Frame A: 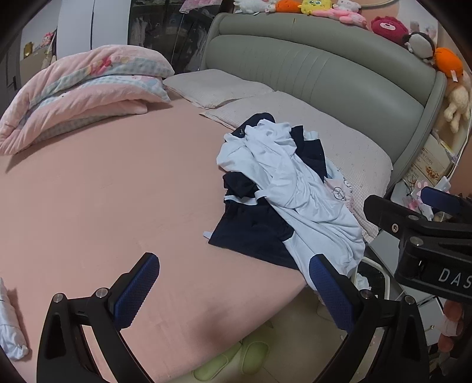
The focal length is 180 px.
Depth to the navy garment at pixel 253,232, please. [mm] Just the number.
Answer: 284
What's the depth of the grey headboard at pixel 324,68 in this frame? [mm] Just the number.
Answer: 599
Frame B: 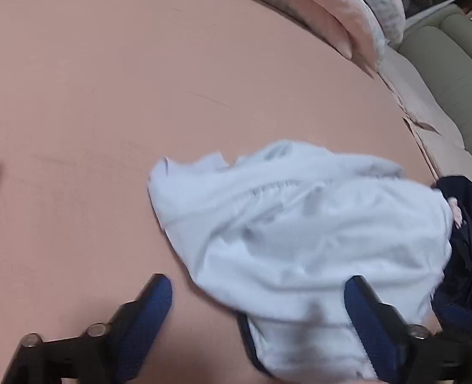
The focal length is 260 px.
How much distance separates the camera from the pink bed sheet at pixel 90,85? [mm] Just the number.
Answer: 192
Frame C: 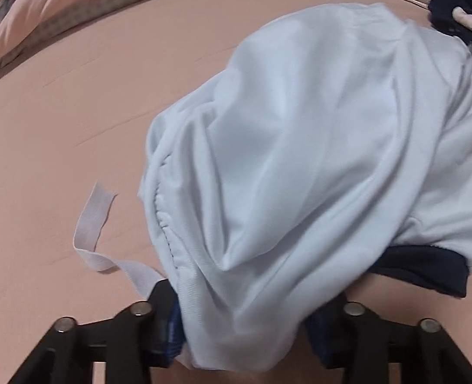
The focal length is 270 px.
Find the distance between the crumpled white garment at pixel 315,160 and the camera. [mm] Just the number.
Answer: 81
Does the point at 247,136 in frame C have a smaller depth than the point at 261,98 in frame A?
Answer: Yes.
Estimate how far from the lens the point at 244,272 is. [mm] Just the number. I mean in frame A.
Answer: 282
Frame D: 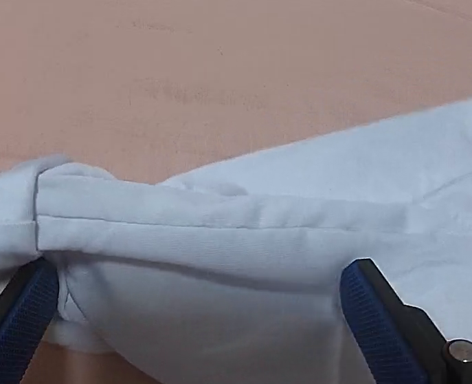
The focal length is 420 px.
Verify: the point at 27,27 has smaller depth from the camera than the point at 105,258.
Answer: No.
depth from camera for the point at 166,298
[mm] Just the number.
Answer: 121
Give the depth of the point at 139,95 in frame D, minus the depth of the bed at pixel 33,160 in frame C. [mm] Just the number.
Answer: -61
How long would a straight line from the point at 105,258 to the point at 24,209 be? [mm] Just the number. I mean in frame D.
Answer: 27
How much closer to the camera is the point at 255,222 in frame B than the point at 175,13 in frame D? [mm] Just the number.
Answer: 27
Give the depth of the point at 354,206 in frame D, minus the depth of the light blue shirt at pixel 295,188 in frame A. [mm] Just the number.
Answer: -165
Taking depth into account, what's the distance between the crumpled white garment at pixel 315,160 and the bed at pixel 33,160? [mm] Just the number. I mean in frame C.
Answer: 263
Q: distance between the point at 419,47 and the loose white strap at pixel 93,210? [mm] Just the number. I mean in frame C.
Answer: 210
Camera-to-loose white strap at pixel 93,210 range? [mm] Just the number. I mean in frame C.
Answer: 162
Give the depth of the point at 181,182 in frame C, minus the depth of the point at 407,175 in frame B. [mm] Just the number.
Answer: -323
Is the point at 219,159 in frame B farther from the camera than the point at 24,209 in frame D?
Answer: Yes.
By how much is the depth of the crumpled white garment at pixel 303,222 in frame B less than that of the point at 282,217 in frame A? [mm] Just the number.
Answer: 156
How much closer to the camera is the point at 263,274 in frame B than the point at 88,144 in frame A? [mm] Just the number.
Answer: 331
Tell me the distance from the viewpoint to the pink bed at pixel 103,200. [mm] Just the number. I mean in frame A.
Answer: 329
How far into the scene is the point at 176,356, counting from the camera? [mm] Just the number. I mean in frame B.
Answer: 126
